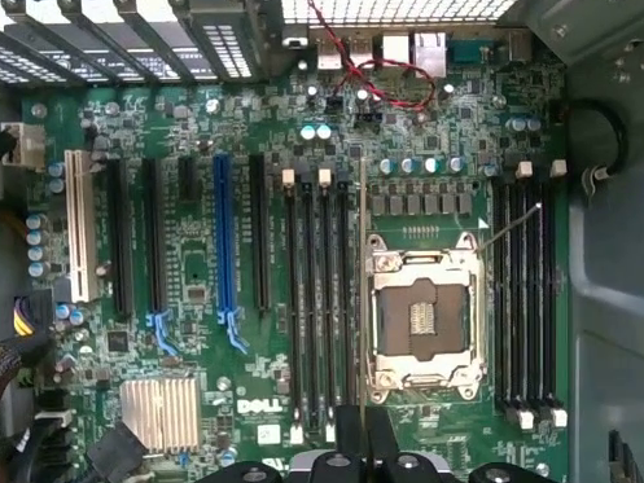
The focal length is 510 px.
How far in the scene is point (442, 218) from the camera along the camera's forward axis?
309mm

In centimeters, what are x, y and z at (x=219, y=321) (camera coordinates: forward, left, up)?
(29.3, 5.8, -4.6)

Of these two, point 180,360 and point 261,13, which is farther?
point 180,360

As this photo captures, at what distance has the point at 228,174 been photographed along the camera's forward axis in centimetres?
29.6

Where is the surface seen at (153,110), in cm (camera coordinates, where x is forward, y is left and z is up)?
(29.9, 9.9, 7.7)

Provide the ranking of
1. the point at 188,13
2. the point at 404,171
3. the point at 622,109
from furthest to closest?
the point at 404,171 → the point at 622,109 → the point at 188,13

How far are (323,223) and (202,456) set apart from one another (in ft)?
0.525

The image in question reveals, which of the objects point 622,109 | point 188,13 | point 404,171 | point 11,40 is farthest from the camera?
point 404,171

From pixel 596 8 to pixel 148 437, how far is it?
318mm

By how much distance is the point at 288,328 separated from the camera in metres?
0.309

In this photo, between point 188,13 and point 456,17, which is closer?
point 188,13

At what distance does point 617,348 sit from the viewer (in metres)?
0.271

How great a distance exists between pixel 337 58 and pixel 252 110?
0.192 ft

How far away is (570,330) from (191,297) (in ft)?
0.765

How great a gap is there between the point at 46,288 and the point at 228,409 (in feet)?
0.430

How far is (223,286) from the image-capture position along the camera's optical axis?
0.299 metres

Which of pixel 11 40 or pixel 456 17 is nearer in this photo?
pixel 11 40

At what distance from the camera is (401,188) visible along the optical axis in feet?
1.007

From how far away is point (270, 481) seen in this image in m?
0.090

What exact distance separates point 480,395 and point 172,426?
0.188 metres

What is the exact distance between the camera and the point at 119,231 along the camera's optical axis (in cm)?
29.5

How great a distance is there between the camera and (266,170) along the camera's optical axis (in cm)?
30.3

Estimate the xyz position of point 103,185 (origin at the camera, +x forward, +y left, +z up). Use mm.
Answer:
(299, 129, 33)
